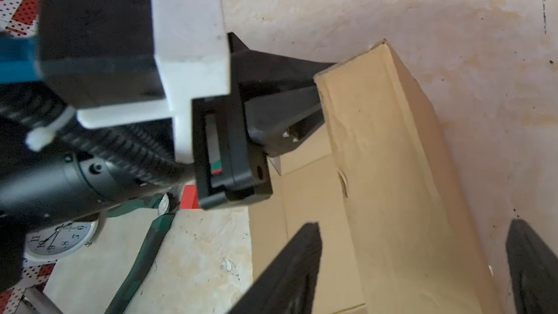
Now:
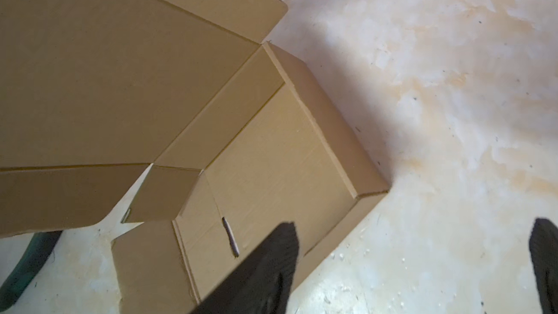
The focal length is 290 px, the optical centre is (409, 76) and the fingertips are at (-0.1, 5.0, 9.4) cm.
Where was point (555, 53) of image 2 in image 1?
[538, 29]
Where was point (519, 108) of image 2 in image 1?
[519, 71]
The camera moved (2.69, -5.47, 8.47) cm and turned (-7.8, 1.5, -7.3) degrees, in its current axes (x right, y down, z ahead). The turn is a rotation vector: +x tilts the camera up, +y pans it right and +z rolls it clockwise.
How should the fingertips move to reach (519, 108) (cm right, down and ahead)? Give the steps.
In image 1: (519, 71)
Lens distortion: small
With the camera's turn undone = (519, 71) rotated by (7.8, -1.5, 7.3) degrees = (514, 45)
Parallax in y = 45 − 108 = -63 px
Pixels from centre = 45 − 76 = -31 px
Depth = (focal length × move down − pixels from centre × move ahead) / parallax = (290 × (-5.47) − (-31) × 8.47) / (-63) = (-1586.3 − (-262.57)) / (-63) = -1323.73 / (-63) = 21.0 cm
Right of the camera = (x − centre x) × depth / focal length = (519 − 409) × 21.0 / 290 = 8.0 cm
Down from the camera = (y − centre y) × depth / focal length = (108 − 76) × 21.0 / 290 = 2.3 cm
From the fingertips = (right, down, depth) − fingertips = (8.0, 2.3, 21.0) − (-0.1, 5.0, 9.4) = (8.1, -2.7, 11.6) cm
If I closed now, would that point be between the fingertips? no
